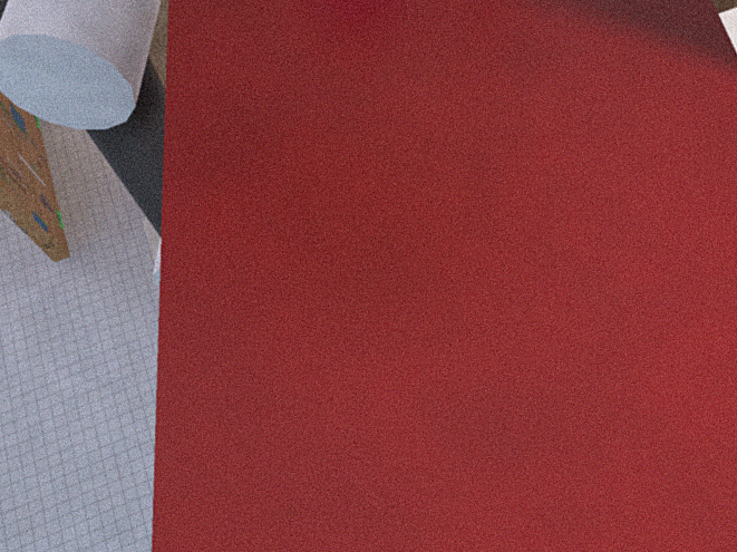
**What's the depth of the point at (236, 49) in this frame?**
Around 33.5 cm.

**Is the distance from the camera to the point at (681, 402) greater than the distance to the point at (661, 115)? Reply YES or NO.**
NO.

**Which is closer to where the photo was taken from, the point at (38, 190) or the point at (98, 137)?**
The point at (98, 137).

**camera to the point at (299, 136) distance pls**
Around 30.9 cm.

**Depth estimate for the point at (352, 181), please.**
Around 29.6 cm.

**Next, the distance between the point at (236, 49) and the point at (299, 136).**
Around 6.3 cm.

